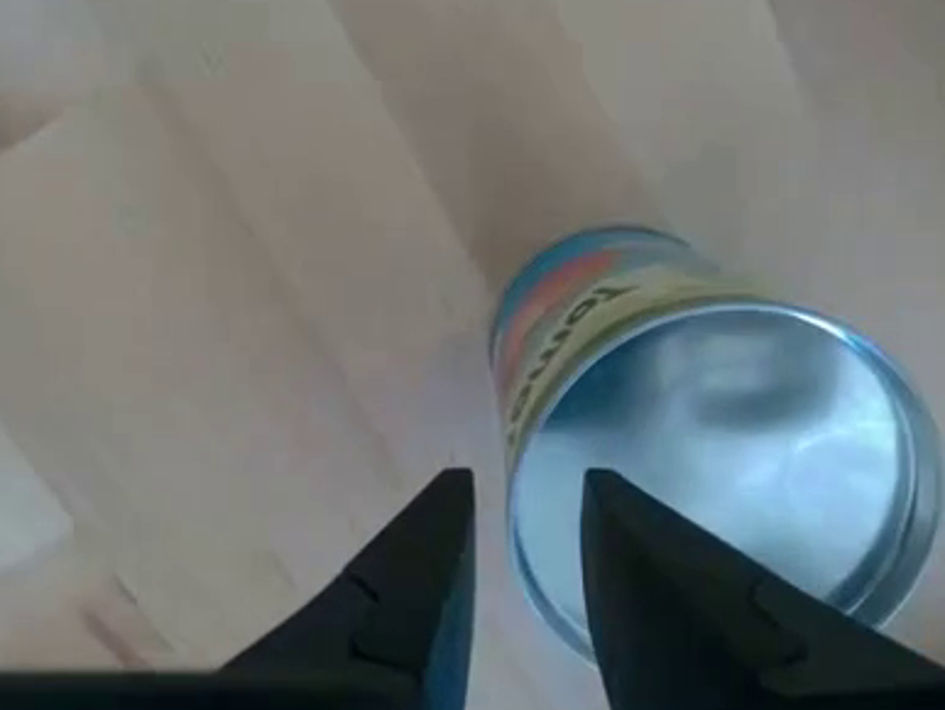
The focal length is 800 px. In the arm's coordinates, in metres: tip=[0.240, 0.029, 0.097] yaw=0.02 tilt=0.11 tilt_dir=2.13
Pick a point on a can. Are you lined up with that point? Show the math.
Can: at (679, 380)
Where the gripper would land: (535, 456)
Gap right in the image ≈ 0.023 m
Gap up in the image ≈ 0.010 m
Image right, in the arm's axes = (cos(yaw), sin(yaw)) = (cos(0.02), sin(0.02)) = (1.000, 0.020)
Image up, in the arm's axes = (-sin(yaw), cos(yaw)) = (-0.020, 1.000)
Move = gap right * image right + gap up * image up = 0.023 * (1.000, 0.020) + 0.010 * (-0.020, 1.000) = (0.023, 0.010) m
Goal = tip + move = (0.240, 0.029) + (0.023, 0.010) = (0.263, 0.039) m
Length of the move = sqrt(0.023^2 + 0.010^2) = 0.025 m
Lined up (within 0.02 m)? 0.025 >= 0.02, so no
